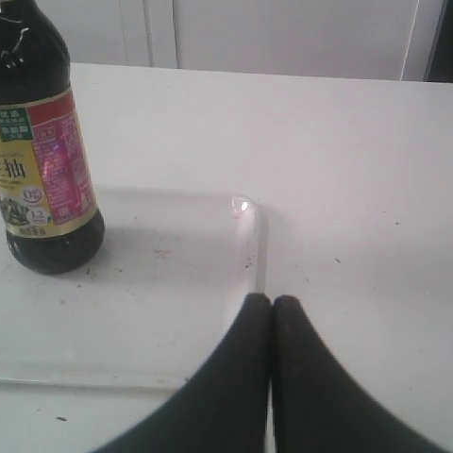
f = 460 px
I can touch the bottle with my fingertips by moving 14.5cm left, 1.7cm up and 18.2cm forward.
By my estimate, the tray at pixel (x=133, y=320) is 31.8cm from the camera.
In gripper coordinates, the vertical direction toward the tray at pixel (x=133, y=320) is down.
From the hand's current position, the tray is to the left.
